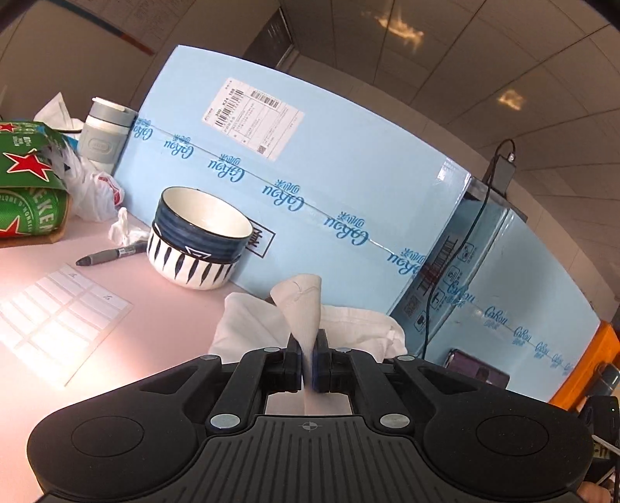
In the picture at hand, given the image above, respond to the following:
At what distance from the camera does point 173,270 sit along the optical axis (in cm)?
27.3

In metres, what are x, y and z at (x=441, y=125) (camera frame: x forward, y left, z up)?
(3.590, -1.895, 2.068)

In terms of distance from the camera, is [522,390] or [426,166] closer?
[426,166]

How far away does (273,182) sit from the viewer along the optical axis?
34.9 cm

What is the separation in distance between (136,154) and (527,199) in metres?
4.91

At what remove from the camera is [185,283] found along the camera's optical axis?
0.28 meters

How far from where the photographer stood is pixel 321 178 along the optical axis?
33.9 cm

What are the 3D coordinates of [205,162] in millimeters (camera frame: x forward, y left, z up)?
(357, 144, 142)

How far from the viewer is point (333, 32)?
2.58 meters

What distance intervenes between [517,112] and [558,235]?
2.70 metres

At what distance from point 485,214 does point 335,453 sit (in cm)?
40.8

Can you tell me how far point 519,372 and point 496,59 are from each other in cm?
253.1

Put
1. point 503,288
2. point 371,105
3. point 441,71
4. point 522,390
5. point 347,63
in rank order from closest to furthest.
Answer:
point 503,288, point 522,390, point 441,71, point 347,63, point 371,105

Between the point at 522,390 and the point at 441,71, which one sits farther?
the point at 441,71

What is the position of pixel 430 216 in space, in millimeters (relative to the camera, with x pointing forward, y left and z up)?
(325, -143, 60)

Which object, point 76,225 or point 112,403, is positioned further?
point 76,225

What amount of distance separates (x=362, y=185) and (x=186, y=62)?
331 mm

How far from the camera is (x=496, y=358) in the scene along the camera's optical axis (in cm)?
38.6

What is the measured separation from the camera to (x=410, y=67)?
256.8cm

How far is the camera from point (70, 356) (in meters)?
0.14

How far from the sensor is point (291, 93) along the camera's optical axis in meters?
0.32

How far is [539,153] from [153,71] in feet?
12.96

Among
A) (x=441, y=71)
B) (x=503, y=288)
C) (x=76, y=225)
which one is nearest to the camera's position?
(x=76, y=225)
